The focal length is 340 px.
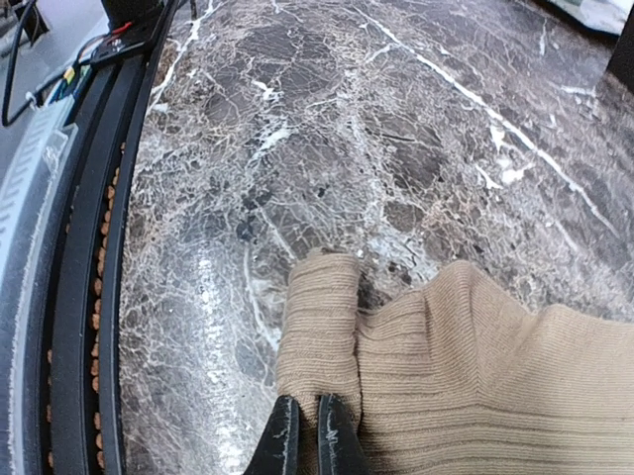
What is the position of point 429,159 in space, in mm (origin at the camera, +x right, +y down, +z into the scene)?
(60, -39, 157)

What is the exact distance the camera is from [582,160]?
0.494ft

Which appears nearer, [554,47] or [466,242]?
[466,242]

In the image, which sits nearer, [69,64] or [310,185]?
[310,185]

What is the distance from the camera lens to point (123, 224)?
0.502 feet

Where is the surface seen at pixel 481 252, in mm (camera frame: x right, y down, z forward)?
(73, 6, 129)

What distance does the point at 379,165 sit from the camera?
15.7cm

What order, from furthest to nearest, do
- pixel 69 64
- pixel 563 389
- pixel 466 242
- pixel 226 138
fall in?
pixel 69 64
pixel 226 138
pixel 466 242
pixel 563 389

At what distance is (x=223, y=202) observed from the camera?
0.504ft

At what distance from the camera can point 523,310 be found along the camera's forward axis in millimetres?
113

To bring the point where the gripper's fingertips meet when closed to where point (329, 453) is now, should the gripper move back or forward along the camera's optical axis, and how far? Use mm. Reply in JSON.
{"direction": "back", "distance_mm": 29}

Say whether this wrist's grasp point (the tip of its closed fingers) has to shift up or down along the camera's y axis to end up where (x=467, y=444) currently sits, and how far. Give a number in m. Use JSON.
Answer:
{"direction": "down", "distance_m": 0.017}

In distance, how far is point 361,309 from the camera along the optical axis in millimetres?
120

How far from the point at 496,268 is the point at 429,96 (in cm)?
11.5

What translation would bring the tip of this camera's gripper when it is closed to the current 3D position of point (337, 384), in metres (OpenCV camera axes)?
(0.009, -0.007, 0.005)

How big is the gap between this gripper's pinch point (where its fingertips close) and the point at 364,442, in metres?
0.023

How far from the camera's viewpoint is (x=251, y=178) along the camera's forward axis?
0.525ft

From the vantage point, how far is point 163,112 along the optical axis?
0.199 metres

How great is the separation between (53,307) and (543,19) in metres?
0.492

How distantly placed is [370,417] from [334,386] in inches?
0.67

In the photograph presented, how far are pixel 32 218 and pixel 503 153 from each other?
0.273m

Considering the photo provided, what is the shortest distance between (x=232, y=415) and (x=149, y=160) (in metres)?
0.142

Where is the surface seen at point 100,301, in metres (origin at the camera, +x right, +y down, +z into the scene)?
(-0.094, 0.029, 0.132)

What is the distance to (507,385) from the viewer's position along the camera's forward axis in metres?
0.096

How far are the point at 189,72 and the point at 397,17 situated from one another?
0.184m

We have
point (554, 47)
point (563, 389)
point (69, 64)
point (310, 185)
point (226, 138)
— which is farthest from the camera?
point (69, 64)

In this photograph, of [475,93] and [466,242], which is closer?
[466,242]
